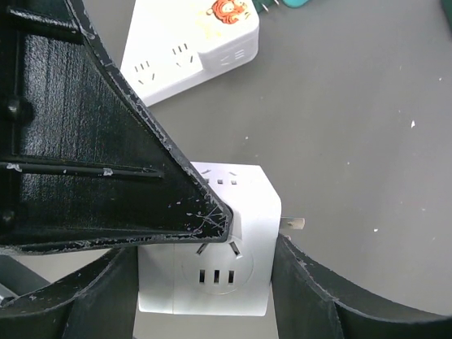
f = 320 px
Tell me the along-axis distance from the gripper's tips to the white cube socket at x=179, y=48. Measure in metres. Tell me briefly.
0.234 meters ahead.
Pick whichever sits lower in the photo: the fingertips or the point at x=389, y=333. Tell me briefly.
The point at x=389, y=333 is lower in the photo.
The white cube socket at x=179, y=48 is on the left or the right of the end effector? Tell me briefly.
Left, judging by the image.
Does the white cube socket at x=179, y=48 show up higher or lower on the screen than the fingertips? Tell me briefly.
In the shot, the white cube socket at x=179, y=48 appears higher than the fingertips.
